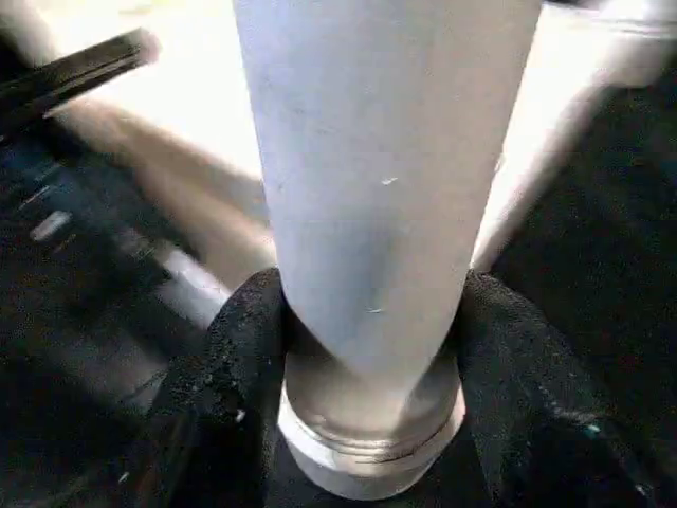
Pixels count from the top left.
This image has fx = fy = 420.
Question: Straight-line distance, pixel [391, 137] to the socket collar located at [370, 445]? Give it in centimeters.
Answer: around 6.8 cm

Question: Straight-line distance, pixel [390, 183] to pixel [383, 425]? Give it in centimeters.
Answer: around 5.7 cm

Question: Straight-line distance, pixel [376, 280] to pixel [379, 349]? Give it in centimeters.
Answer: around 1.7 cm

